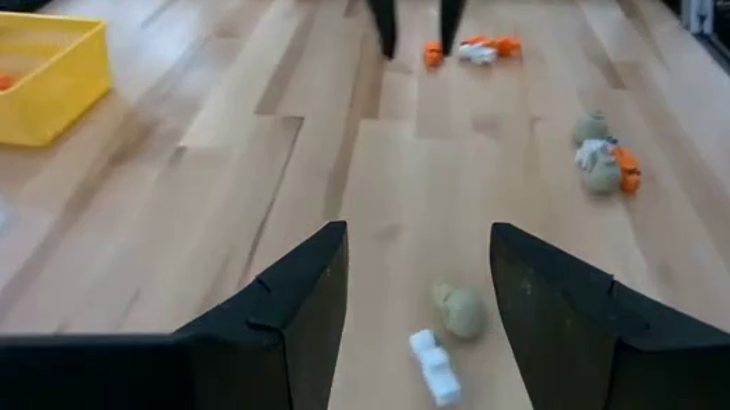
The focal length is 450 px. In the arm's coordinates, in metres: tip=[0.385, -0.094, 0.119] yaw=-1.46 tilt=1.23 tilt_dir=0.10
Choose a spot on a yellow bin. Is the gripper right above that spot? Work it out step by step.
Yellow bin: at (32, 115)
Going straight down, the gripper lands: below the image
Gap right in the image ≈ -0.249 m
Gap up in the image ≈ 0.191 m
Image right, in the arm's axes = (cos(yaw), sin(yaw)) = (cos(-1.46), sin(-1.46)) = (0.111, -0.994)
Image up, in the arm's axes = (-sin(yaw), cos(yaw)) = (0.994, 0.111)
Move = gap right · image right + gap up · image up = -0.249 · (0.111, -0.994) + 0.191 · (0.994, 0.111) = (0.162, 0.269) m
Target = tip + move = (0.385, -0.094) + (0.162, 0.269) = (0.547, 0.175) m
Distance to move = √(0.162² + 0.269²) = 0.314 m
Lined up (within 0.02 m)? 0.314 ≥ 0.02, so no
